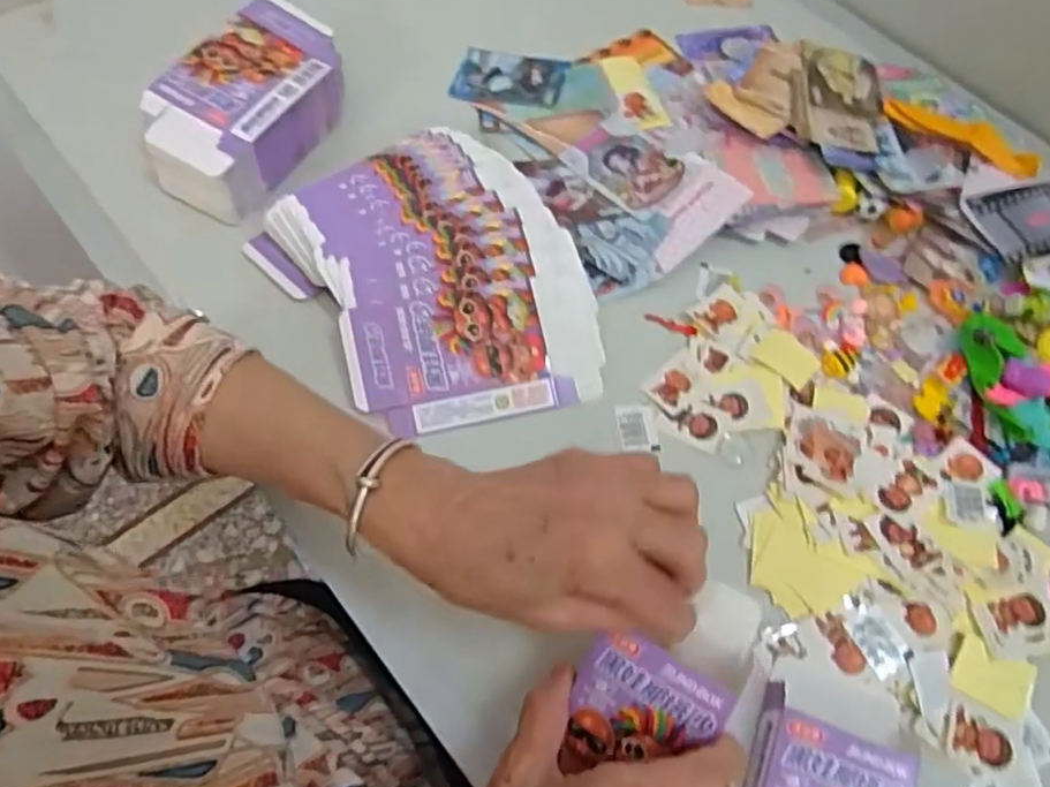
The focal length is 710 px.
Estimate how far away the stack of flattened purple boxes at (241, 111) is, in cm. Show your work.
Opposite edges: (319, 23), (168, 194)
Real size ≈ 16.1 cm
Apparent size = √((319 - 168)² + (194 - 23)²) = 228 px
Distance = focal length × real size / apparent size = 710 × 16.1 / 228 = 50.1 cm
